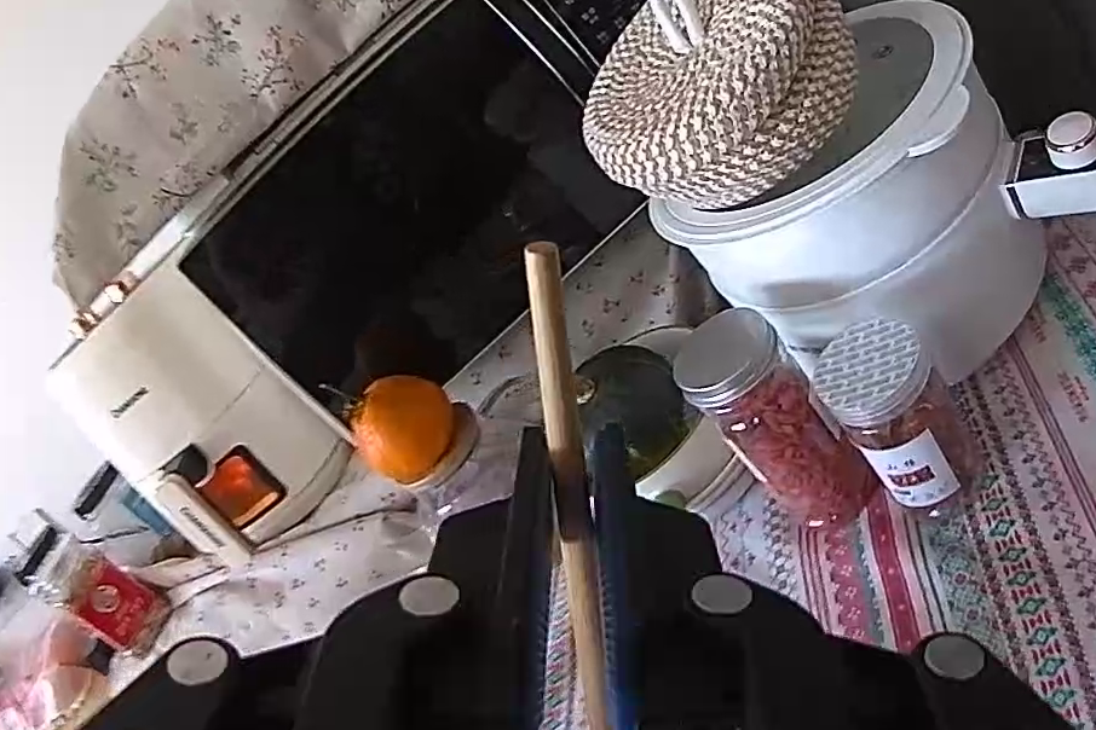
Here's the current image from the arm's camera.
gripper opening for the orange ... 2.9 inches
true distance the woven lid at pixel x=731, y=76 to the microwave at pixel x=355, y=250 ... 14.5 inches
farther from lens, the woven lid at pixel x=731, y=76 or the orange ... the orange
